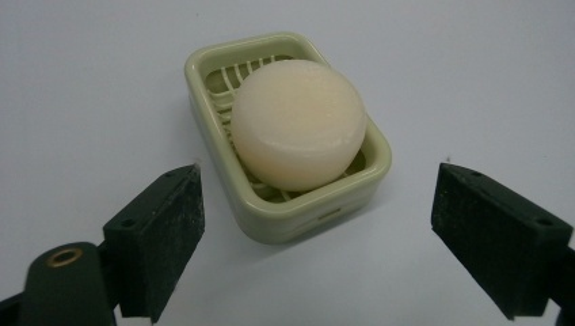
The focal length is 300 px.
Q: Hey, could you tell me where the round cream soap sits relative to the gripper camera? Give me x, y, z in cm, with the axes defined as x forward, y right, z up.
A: (13.6, 0.5, 1.9)
